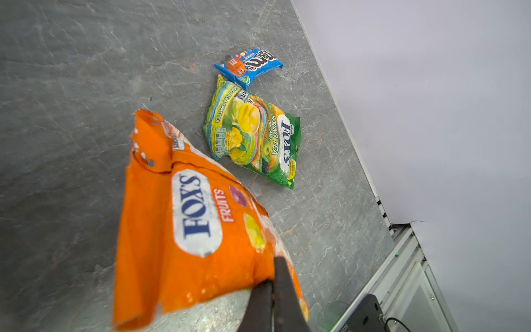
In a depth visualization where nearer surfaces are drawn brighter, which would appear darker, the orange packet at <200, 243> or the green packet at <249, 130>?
The green packet

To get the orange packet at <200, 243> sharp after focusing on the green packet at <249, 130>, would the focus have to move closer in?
Yes

